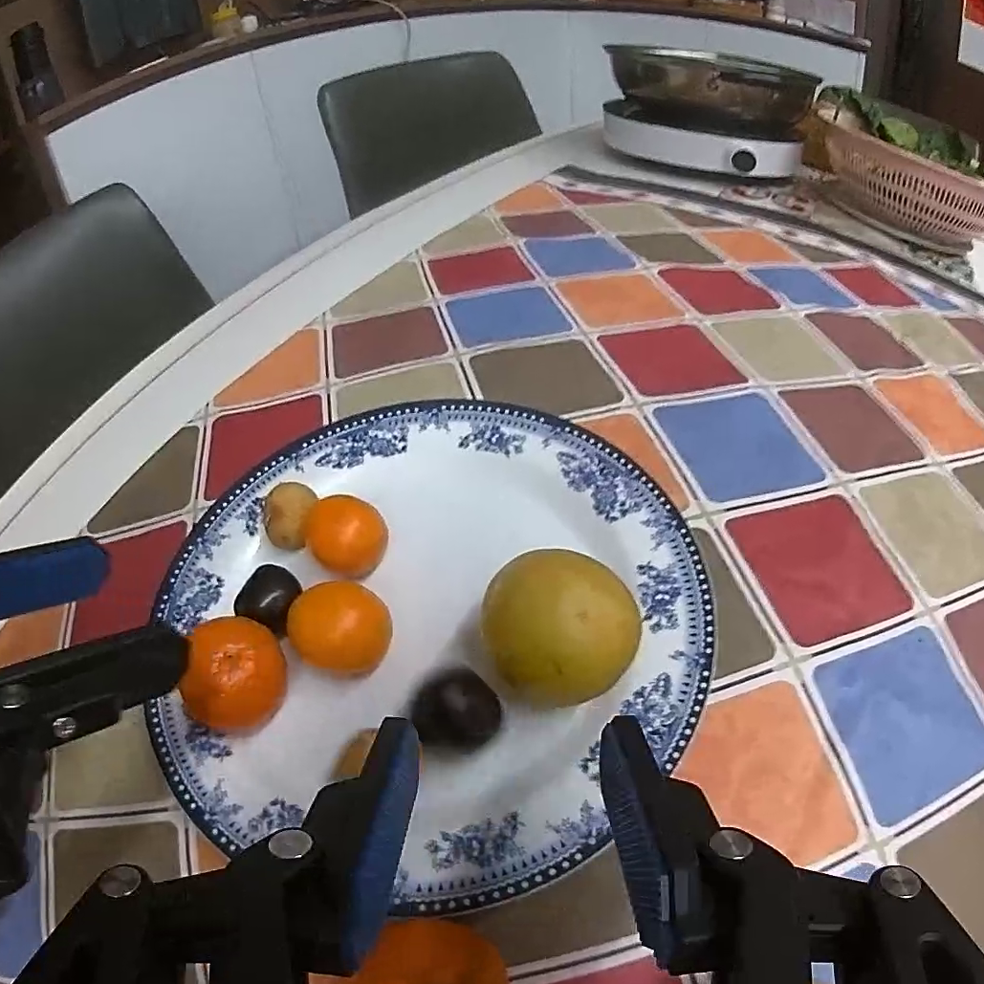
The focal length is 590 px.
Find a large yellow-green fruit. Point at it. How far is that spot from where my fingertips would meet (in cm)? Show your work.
Where the fingertips would meet: pixel (513, 738), depth ≈ 12.9 cm
Large yellow-green fruit: pixel (560, 626), depth ≈ 16.3 cm
Ahead = object depth - fingertip depth = 16.3 - 12.9 = 3.4 cm
Right of the fingertips ≈ 1.3 cm
Down from the fingertips ≈ -2.2 cm
Total distance = sqrt(ahead^2 + right^2 + down^2) = sqrt(3.4^2 + 1.3^2 + (-2.2)^2) = 4.3 cm
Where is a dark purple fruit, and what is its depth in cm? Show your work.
Location: (454, 709)
Opposite edges: (411, 707), (502, 707)
Size in pixels = 502 - 411 = 91 px
Physical size ≈ 2.8 cm
Depth = focal length * physical size / size in pixels = 590 * 2.8 / 91 = 18.2 cm
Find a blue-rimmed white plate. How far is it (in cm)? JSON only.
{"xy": [470, 484], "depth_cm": 25.0}
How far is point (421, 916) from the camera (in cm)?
14.6
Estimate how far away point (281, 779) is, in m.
0.178
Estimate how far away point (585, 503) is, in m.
0.236
